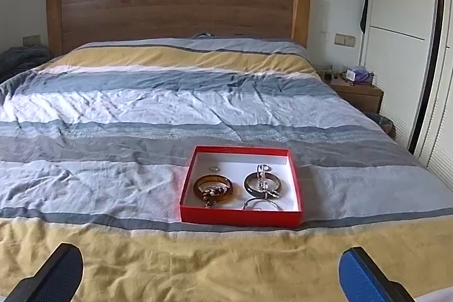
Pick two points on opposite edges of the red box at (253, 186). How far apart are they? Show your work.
Physical span ≈ 22.7 cm
Endpoints: (184, 183), (298, 188)
Span in pixels = √((298 - 184)² + (188 - 183)²) = 114 px
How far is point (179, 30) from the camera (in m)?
1.91
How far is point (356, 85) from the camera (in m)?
1.86
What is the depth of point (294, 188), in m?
0.58
